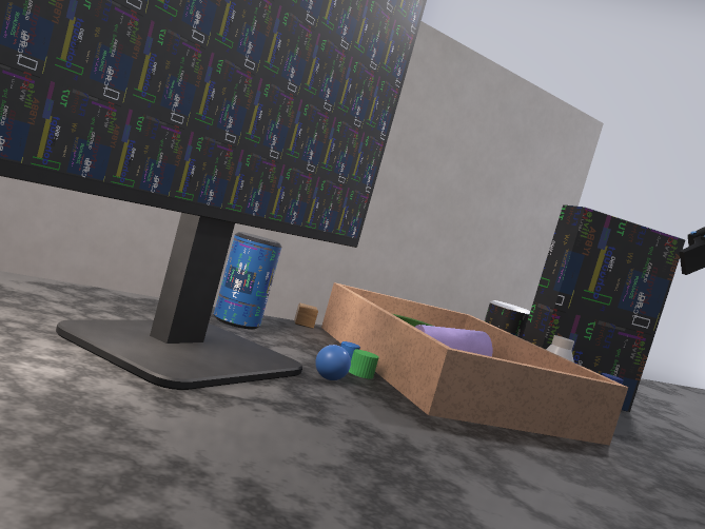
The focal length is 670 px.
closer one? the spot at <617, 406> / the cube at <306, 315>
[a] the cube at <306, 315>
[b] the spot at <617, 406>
b

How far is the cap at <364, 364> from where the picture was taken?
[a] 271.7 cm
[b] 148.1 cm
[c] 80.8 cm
c

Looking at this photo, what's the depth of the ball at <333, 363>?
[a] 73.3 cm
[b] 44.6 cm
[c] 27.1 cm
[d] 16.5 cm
a

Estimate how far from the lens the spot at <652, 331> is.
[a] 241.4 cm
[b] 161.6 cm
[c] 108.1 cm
c

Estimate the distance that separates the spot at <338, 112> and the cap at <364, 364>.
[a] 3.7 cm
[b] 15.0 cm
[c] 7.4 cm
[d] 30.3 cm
d

